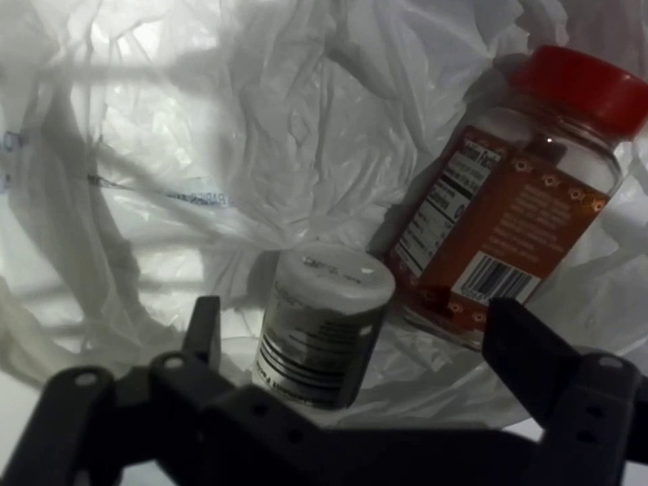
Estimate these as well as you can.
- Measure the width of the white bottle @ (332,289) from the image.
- 1.7 in
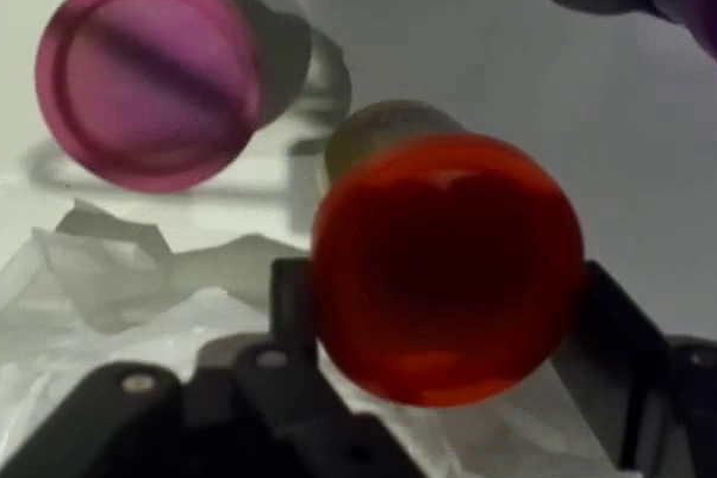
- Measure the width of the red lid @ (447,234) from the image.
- 1.9 in
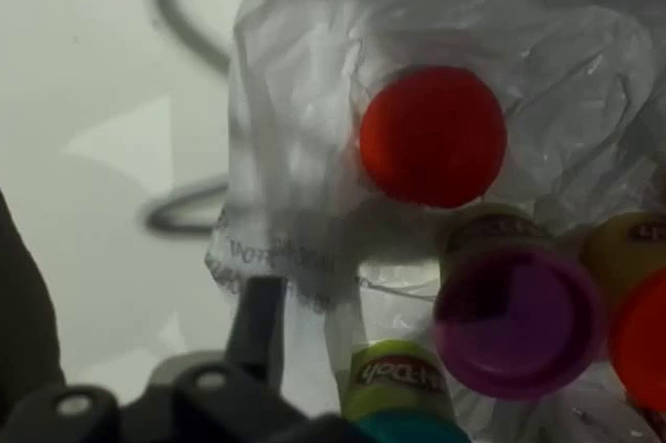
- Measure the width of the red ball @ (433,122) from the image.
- 1.7 in
